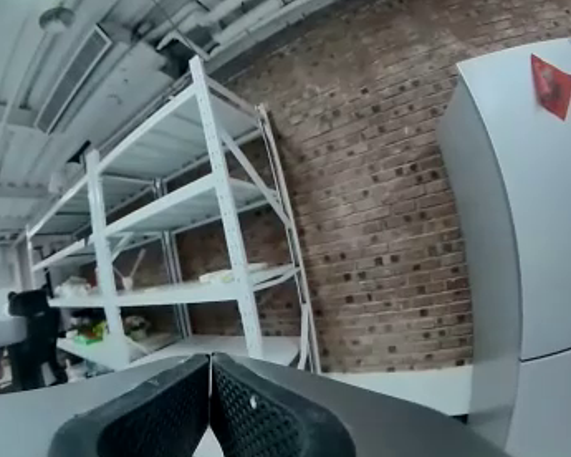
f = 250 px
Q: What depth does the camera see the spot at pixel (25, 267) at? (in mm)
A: Roughly 3537mm from the viewpoint.
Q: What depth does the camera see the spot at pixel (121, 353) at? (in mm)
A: Roughly 1158mm from the viewpoint.
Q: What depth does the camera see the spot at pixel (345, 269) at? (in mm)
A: Roughly 1392mm from the viewpoint.
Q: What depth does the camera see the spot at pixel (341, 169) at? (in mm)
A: Roughly 1390mm from the viewpoint.
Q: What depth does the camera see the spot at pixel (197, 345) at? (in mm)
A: Roughly 1489mm from the viewpoint.
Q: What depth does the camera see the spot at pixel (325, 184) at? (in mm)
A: Roughly 1424mm from the viewpoint.
